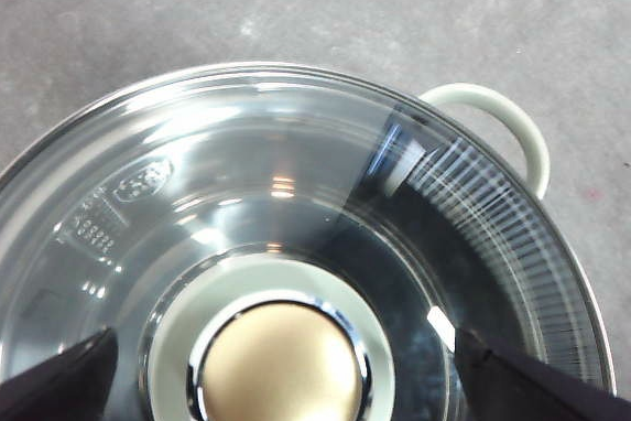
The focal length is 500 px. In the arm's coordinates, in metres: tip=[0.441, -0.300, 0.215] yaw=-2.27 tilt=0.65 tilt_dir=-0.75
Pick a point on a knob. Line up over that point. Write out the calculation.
Knob: at (279, 385)
Where the gripper would land: (289, 362)
Gap right in the image ~ -0.003 m
Gap up in the image ~ -0.005 m
Image right, in the arm's axes = (cos(yaw), sin(yaw)) = (cos(-2.27), sin(-2.27)) = (-0.644, -0.765)
Image up, in the arm's axes = (-sin(yaw), cos(yaw)) = (0.765, -0.644)
Move = gap right * image right + gap up * image up = -0.003 * (-0.644, -0.765) + (-0.005) * (0.765, -0.644) = (-0.002, 0.006) m
Goal = tip + move = (0.441, -0.300) + (-0.002, 0.006) = (0.439, -0.294) m
Distance to move = sqrt((-0.002)**2 + 0.006**2) = 0.006 m
Lined up to begin with (within 0.02 m)? 0.006 < 0.02, so yes
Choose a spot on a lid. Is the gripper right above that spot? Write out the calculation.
Lid: at (258, 196)
Where the gripper would land: (289, 362)
Gap right in the image ~ -0.011 m
Gap up in the image ~ 0.075 m
Image right, in the arm's axes = (cos(yaw), sin(yaw)) = (cos(-2.27), sin(-2.27)) = (-0.644, -0.765)
Image up, in the arm's axes = (-sin(yaw), cos(yaw)) = (0.765, -0.644)
Move = gap right * image right + gap up * image up = -0.011 * (-0.644, -0.765) + 0.075 * (0.765, -0.644) = (0.064, -0.040) m
Goal = tip + move = (0.441, -0.300) + (0.064, -0.040) = (0.505, -0.340) m
Distance to move = sqrt(0.064**2 + (-0.040)**2) = 0.075 m
Lined up (within 0.02 m)? 0.075 >= 0.02, so no
